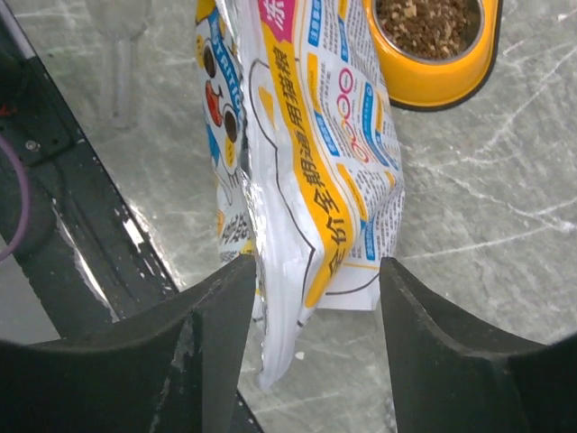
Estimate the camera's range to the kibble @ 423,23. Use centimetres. 45.3
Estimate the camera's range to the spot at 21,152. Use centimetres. 45.2
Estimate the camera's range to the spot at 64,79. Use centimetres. 47.6
